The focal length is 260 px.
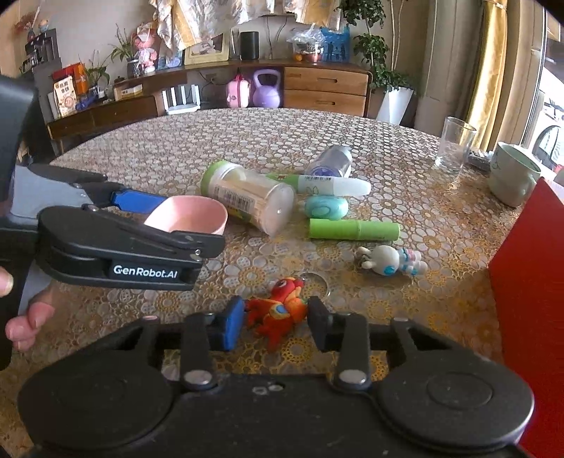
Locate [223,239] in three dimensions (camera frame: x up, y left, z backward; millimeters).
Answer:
(1, 39, -187)

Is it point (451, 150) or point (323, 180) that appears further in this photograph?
point (451, 150)

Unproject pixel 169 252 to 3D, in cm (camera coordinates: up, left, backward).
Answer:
(-0.6, 5.5, -12.6)

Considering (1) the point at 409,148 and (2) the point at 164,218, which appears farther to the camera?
(1) the point at 409,148

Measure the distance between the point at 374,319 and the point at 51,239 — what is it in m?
0.194

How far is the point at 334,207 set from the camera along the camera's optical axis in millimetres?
224

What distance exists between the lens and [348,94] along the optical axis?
131.6cm

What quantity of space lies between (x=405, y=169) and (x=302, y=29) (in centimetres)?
149.7

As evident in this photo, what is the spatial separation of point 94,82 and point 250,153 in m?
2.160

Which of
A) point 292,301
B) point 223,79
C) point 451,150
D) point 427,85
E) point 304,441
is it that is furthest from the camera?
point 223,79

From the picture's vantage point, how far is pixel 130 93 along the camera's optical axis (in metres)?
1.359

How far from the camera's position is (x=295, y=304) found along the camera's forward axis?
6.30 inches

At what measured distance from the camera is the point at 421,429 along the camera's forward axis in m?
0.036

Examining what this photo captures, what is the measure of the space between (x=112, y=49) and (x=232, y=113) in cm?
184.3

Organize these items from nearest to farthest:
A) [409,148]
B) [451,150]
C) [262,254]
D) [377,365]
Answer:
[377,365]
[262,254]
[451,150]
[409,148]

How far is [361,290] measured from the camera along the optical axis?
18.6 cm

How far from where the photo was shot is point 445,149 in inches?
12.56

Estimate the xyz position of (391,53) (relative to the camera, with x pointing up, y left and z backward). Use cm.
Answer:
(116.1, -70.3, -120.3)

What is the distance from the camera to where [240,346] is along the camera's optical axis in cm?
15.6

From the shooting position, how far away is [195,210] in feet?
0.720

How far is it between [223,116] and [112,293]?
404mm

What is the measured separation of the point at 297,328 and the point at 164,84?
1.813 metres

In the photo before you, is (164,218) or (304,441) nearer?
(304,441)
